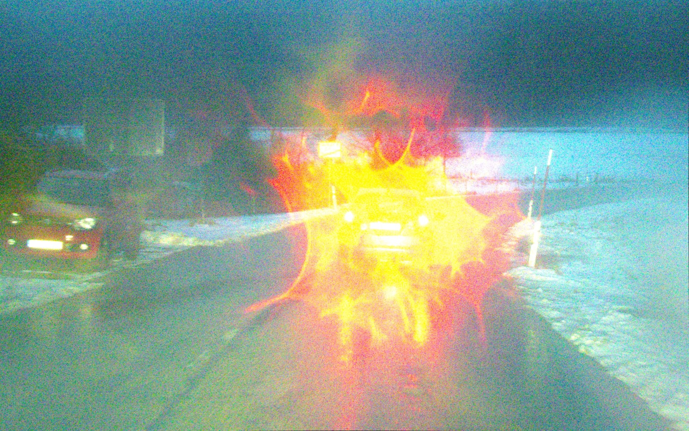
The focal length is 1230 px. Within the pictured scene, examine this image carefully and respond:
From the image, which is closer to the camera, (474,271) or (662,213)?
(474,271)

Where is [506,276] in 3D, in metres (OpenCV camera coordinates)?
(3.22, 1.26, 24.07)

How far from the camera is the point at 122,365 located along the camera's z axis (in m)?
9.99

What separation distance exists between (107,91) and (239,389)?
1937 centimetres

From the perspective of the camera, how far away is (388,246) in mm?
20561

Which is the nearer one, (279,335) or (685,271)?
(279,335)

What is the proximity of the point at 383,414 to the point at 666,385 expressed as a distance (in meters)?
3.02

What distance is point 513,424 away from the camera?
8112mm

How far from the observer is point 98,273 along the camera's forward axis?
19306mm

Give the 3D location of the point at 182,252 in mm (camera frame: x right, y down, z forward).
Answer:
(-3220, 831, 24797)

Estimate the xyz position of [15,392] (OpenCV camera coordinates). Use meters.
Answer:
(-2.30, 1.27, 8.68)

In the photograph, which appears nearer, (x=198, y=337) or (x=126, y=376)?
(x=126, y=376)

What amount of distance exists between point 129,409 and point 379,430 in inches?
68.7

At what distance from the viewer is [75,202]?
1943cm

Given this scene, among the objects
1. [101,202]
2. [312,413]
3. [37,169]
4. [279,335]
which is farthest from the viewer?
[37,169]

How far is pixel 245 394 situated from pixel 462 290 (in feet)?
38.9

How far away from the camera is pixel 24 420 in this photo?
7.82 m

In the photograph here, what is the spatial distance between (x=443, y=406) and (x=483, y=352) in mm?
3351

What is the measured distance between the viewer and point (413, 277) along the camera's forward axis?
20597 millimetres

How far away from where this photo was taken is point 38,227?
1910 cm

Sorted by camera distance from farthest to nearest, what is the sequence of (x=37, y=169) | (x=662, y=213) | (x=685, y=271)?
1. (x=662, y=213)
2. (x=685, y=271)
3. (x=37, y=169)

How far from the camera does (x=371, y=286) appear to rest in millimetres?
20690

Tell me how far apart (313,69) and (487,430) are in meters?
41.5
